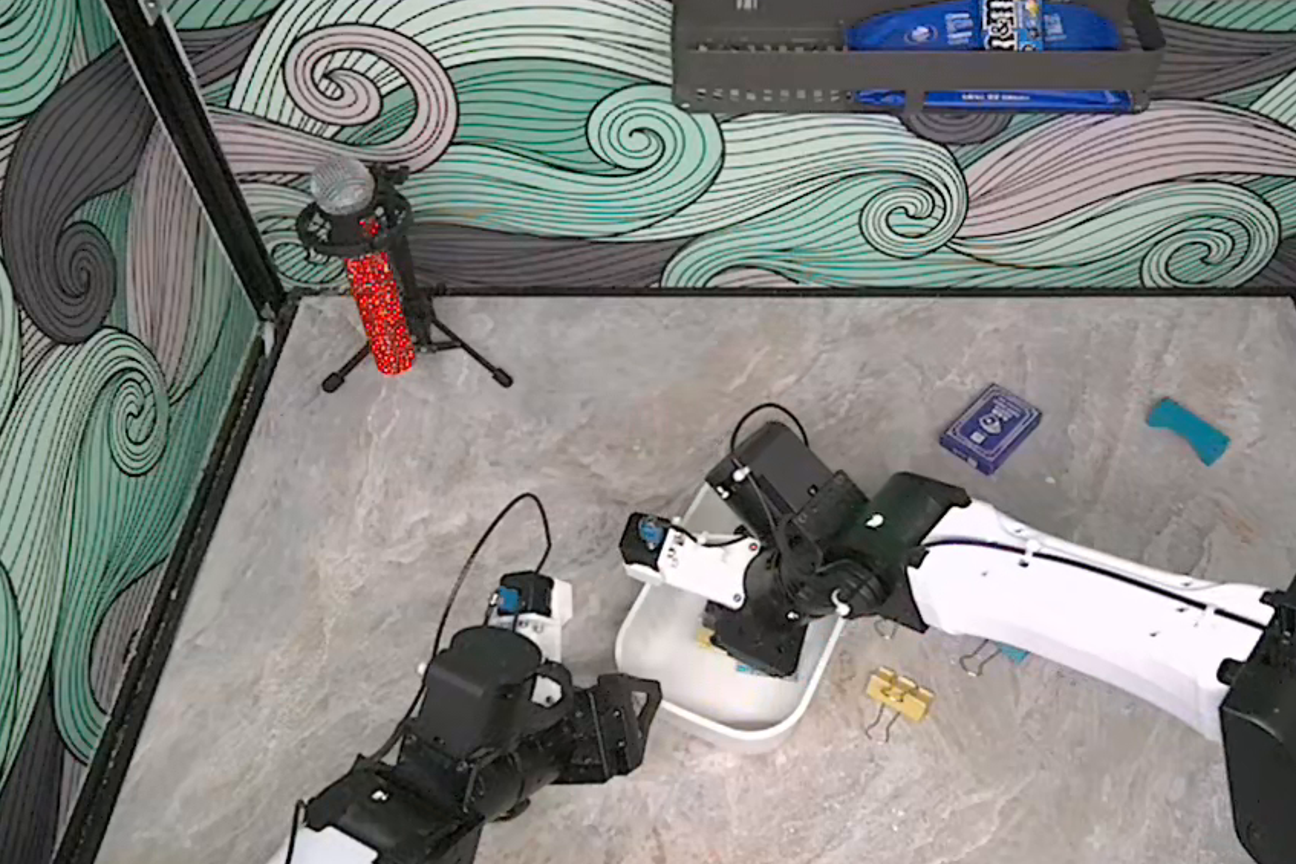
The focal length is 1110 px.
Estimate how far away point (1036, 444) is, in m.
1.11
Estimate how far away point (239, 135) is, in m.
1.12
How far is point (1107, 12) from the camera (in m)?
0.97
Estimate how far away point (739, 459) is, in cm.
68.3
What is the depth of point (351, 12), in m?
1.02
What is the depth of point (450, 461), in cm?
109.3
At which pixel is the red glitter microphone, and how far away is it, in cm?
(386, 328), 104.6 cm
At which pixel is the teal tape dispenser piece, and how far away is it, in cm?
(1208, 442), 110.0 cm
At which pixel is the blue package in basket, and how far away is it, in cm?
(1013, 11), 91.8 cm
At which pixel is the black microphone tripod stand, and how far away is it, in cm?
(380, 230), 95.5 cm
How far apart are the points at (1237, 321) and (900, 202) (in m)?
0.39
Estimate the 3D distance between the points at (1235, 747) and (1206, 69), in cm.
77.9
